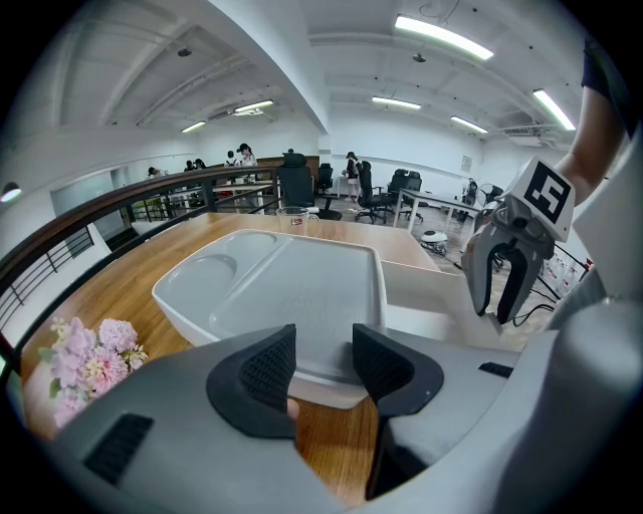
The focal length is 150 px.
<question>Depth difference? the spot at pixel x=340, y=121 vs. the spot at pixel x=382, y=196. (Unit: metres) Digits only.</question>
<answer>1.10</answer>
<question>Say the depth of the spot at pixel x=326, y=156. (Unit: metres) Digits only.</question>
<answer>4.65</answer>
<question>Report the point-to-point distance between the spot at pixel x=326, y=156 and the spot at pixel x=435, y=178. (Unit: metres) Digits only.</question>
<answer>3.87</answer>
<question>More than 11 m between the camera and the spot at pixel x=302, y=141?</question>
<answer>nope</answer>
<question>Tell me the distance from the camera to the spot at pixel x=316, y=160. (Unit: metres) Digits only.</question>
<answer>4.73</answer>
